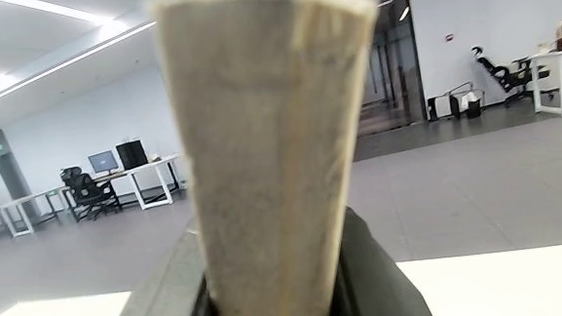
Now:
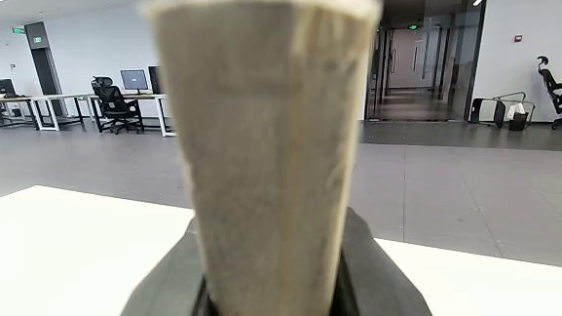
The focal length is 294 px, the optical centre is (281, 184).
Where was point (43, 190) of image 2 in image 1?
[25, 307]
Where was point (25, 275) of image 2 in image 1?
out of view
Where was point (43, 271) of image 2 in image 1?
out of view
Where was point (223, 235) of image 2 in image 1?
on the gripper
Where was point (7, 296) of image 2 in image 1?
out of view
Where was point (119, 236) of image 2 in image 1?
out of view
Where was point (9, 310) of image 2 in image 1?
out of view
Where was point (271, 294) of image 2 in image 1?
moved
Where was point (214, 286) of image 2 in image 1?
on the gripper
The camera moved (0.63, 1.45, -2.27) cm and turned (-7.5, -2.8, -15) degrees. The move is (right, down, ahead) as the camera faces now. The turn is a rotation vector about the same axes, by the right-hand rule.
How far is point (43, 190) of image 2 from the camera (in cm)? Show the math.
In image 1: (25, 307)
Lens distortion: small
Without the rotation = (25, 307) rotated by (7.5, 2.8, 15) degrees = (40, 198)
Disparity in y = 198 − 190 = 8 px, too small to triangulate
Estimated depth ≈ 72.3 cm
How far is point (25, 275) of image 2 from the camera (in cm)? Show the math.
In image 1: out of view, so can't triangulate
Estimated depth ≈ 40.0 cm
